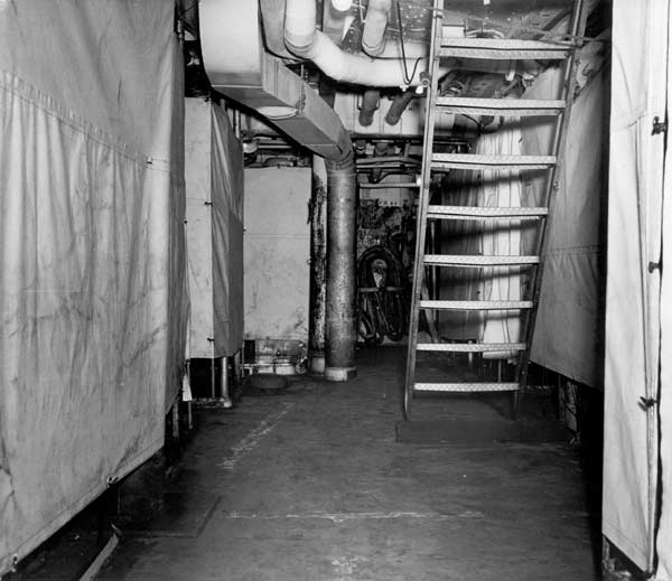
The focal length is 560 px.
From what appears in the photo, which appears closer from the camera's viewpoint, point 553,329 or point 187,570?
point 187,570

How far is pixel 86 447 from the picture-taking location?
5.59 ft

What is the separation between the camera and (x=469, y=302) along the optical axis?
3.06 m

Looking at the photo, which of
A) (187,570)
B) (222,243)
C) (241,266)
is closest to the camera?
(187,570)

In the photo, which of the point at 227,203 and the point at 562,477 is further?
the point at 227,203

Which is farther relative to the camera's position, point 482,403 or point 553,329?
point 482,403

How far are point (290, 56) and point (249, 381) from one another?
3.39 metres

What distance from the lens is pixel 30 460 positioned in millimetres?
1364

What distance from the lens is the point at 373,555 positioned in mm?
2188

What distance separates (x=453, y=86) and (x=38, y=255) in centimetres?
369

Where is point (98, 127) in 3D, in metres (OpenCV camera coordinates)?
(-0.77, -0.53, 1.79)

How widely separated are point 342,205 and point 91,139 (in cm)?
424

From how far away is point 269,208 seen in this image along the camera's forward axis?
6.28 metres

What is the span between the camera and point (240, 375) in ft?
18.4

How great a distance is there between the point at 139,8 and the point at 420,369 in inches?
199

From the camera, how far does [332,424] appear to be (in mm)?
4129

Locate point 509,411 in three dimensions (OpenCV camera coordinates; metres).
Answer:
(1.26, 0.88, 4.06)

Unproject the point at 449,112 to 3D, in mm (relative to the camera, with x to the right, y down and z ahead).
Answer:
(611, -957, 2984)

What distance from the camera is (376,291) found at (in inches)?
332

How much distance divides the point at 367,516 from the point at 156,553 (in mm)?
921

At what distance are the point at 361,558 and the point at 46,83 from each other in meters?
1.94

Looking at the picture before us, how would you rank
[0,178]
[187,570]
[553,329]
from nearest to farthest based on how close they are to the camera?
[0,178], [187,570], [553,329]

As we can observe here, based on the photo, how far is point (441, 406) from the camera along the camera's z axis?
448cm
